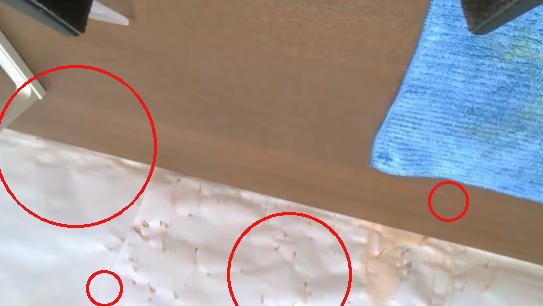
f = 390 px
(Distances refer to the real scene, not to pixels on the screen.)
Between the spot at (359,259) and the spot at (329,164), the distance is 18.6 cm.
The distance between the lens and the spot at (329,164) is 49.6 cm.
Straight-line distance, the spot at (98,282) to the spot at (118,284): 3.2 cm.
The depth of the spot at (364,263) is 58.7 cm.
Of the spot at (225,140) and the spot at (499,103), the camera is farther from the spot at (225,140).
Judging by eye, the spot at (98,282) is 58.8 cm from the camera.
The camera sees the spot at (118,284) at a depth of 58.5 cm.
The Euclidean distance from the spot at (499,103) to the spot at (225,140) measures 32.3 cm.
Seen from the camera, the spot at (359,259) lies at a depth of 59.1 cm.
